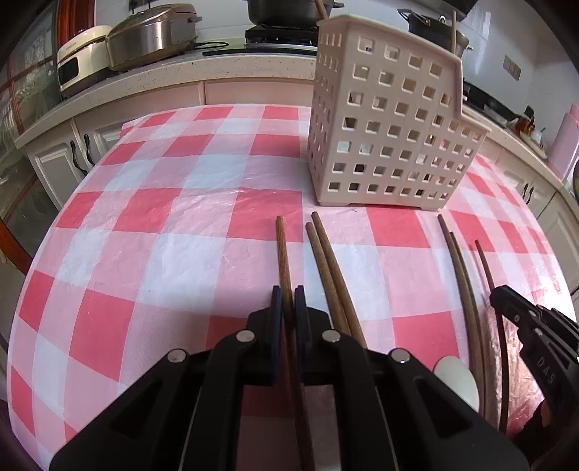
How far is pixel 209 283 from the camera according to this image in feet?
0.447

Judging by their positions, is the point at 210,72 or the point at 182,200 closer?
the point at 182,200

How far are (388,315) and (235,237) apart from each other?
120mm

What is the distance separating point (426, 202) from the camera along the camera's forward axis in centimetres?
18.6

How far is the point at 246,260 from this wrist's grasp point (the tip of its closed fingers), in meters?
0.040

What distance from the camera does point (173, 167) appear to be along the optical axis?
215 millimetres

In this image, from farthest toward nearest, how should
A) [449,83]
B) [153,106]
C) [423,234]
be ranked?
[153,106], [423,234], [449,83]

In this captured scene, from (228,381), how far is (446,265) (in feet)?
0.610

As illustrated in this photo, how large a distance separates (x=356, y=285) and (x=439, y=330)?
0.240 ft

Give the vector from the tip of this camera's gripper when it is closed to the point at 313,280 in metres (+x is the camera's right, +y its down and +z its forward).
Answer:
(0.017, -0.007, 0.013)

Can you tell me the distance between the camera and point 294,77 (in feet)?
0.971

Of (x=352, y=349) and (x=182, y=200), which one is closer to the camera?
(x=352, y=349)

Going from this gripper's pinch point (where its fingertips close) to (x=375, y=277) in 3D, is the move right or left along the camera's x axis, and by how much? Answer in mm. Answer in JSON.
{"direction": "right", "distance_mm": 62}

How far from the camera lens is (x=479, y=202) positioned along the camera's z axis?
0.751 ft

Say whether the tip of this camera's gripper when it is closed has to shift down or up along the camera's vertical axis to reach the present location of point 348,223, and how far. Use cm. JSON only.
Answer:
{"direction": "up", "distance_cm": 4.7}

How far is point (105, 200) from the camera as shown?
7.05 inches

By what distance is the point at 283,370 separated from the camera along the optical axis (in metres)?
0.107

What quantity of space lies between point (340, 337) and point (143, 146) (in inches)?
13.00

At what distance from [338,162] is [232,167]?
11.5 centimetres

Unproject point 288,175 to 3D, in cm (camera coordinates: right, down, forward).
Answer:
(0.0, -6.1, 21.2)

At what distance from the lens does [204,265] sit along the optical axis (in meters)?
0.144

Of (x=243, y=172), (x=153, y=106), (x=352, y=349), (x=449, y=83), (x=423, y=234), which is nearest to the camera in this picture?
(x=352, y=349)

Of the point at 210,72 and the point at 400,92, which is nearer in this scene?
the point at 400,92

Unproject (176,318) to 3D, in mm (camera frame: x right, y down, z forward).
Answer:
(-69, 49, 119)

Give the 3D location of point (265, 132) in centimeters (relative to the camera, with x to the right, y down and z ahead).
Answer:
(-3.1, -14.1, 27.3)

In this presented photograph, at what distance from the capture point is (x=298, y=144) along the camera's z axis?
254 mm

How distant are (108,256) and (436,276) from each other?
268 millimetres
